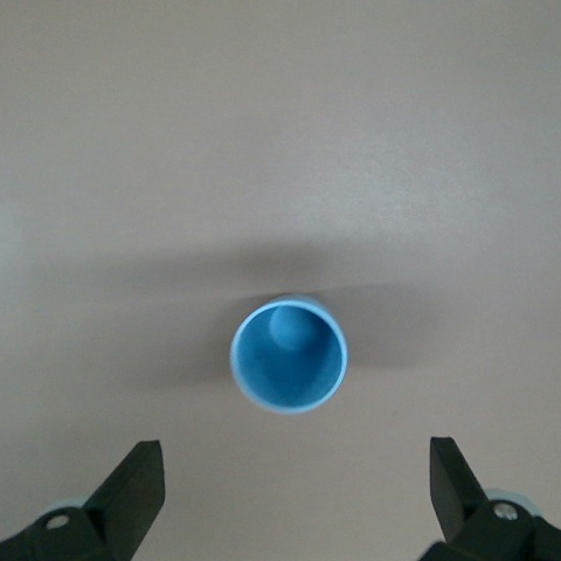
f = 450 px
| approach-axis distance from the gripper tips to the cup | 25.3 cm |
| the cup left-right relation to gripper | left |
